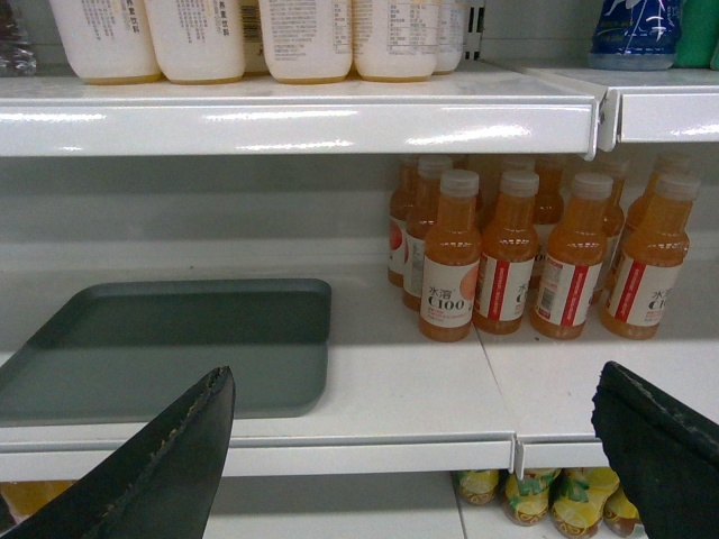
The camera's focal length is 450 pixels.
Input: Work out how far the spot at pixel (263, 447) is from the spot at pixel (136, 454).
A) 0.168 meters
B) 0.361 meters
C) 0.036 meters
D) 0.078 meters
Output: B) 0.361 meters
Input: Determine the distance from the spot at pixel (372, 319) to the spot at pixel (97, 453).
A) 0.151 meters
B) 0.679 meters
C) 0.320 meters
Output: C) 0.320 meters
Input: The spot at pixel (136, 454) is it farther from camera than the spot at pixel (372, 319)?
A) Yes
B) No
Output: B) No
Input: Need depth of the spot at pixel (97, 453) from the camera.
A) 0.604 meters
B) 0.402 meters
C) 0.267 meters
Output: B) 0.402 meters
Input: What's the camera depth reading for the spot at pixel (157, 116)?
A) 0.274 meters
B) 0.146 meters
Output: A) 0.274 meters
Input: Tell which is farther away: the spot at pixel (276, 435) or the spot at pixel (589, 506).
A) the spot at pixel (589, 506)
B) the spot at pixel (276, 435)
Output: A) the spot at pixel (589, 506)
Input: Need depth of the spot at pixel (263, 447) from the camera.
A) 0.569 meters
B) 0.406 meters
Output: B) 0.406 meters
